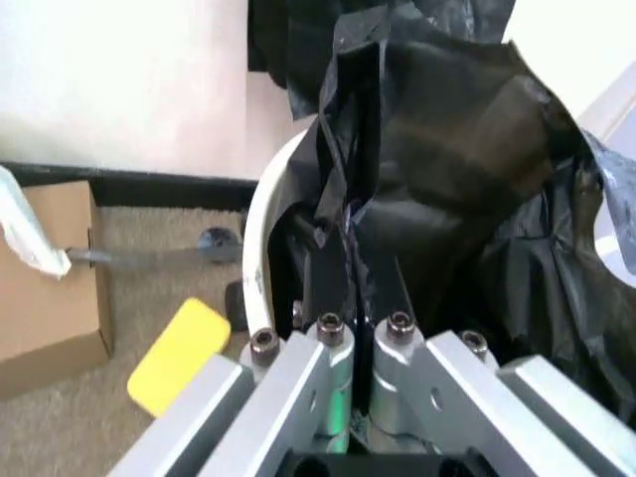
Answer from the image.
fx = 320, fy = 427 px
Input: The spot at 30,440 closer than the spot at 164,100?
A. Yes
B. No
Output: A
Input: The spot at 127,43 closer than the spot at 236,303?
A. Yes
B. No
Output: A
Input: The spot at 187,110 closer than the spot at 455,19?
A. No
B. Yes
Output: A
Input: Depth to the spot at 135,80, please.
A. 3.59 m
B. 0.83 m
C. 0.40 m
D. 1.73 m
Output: C
